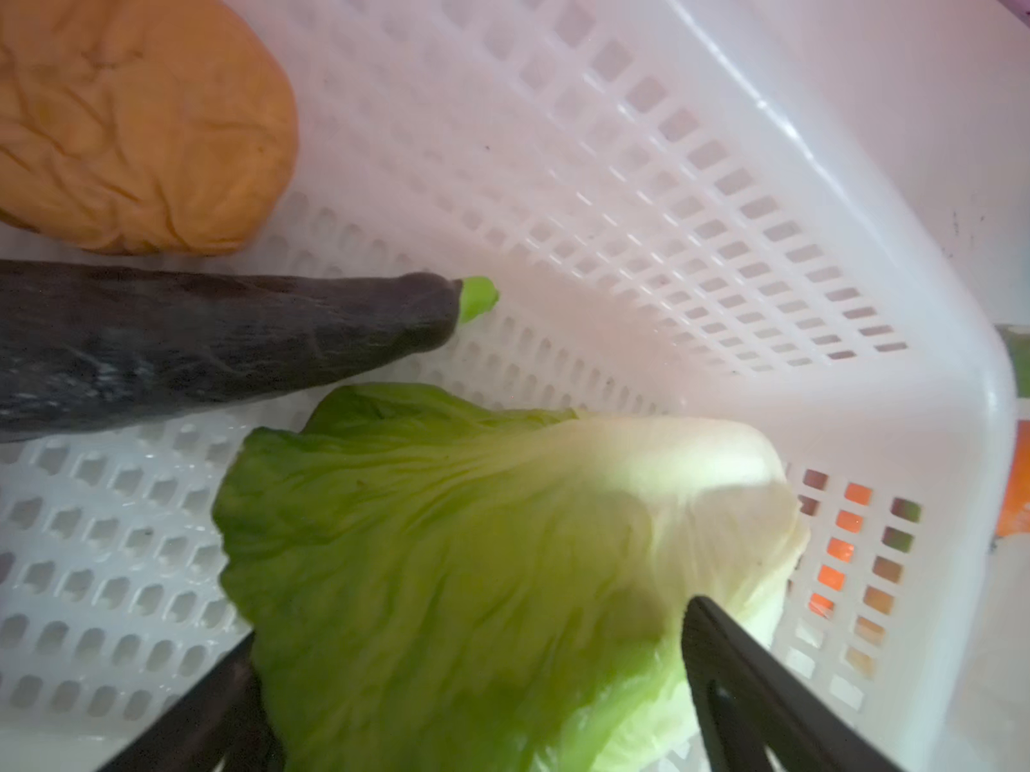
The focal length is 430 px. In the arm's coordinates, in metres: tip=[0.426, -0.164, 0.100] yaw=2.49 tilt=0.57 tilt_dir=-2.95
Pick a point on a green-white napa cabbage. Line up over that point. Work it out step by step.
Green-white napa cabbage: pixel (477, 534)
Going straight down, the gripper lands at: (493, 628)
Offset right in the image ≈ -0.005 m
Offset up in the image ≈ 0.021 m
Image right, in the arm's axes = (cos(yaw), sin(yaw)) = (cos(2.49), sin(2.49)) = (-0.795, 0.606)
Image up, in the arm's axes = (-sin(yaw), cos(yaw)) = (-0.606, -0.795)
Move = offset right × image right + offset up × image up = -0.005 × (-0.795, 0.606) + 0.021 × (-0.606, -0.795) = (-0.009, -0.020) m
Target = tip + move = (0.426, -0.164) + (-0.009, -0.020) = (0.417, -0.184) m
Length of the move = √((-0.009)² + (-0.020)²) = 0.022 m
Lined up before moving (within 0.02 m)? 0.022 ≥ 0.02, so no
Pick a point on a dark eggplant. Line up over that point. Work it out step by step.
Dark eggplant: pixel (143, 341)
Going straight down, the gripper lands at: (493, 628)
Offset right in the image ≈ -0.070 m
Offset up in the image ≈ 0.059 m
Image right, in the arm's axes = (cos(yaw), sin(yaw)) = (cos(2.49), sin(2.49)) = (-0.795, 0.606)
Image up, in the arm's axes = (-sin(yaw), cos(yaw)) = (-0.606, -0.795)
Move = offset right × image right + offset up × image up = -0.070 × (-0.795, 0.606) + 0.059 × (-0.606, -0.795) = (0.020, -0.089) m
Target = tip + move = (0.426, -0.164) + (0.020, -0.089) = (0.446, -0.253) m
Length of the move = √(0.020² + (-0.089)²) = 0.091 m
Lined up before moving (within 0.02 m)? 0.091 ≥ 0.02, so no
